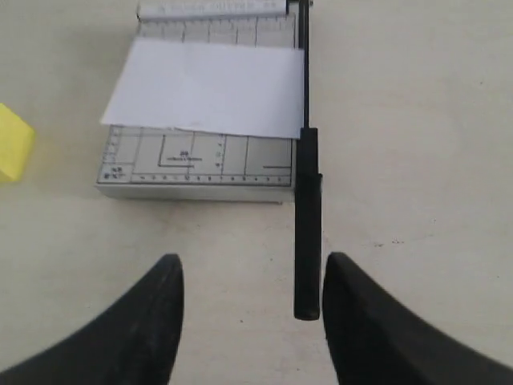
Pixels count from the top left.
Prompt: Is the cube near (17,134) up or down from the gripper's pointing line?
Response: down

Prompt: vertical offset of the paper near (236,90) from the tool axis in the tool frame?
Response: up by 1.7 centimeters

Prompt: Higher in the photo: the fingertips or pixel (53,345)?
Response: the fingertips

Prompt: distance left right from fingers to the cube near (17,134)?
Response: left by 23.3 centimeters

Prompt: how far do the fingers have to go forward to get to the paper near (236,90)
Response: 28.3 centimeters

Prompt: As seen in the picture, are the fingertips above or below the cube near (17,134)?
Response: below

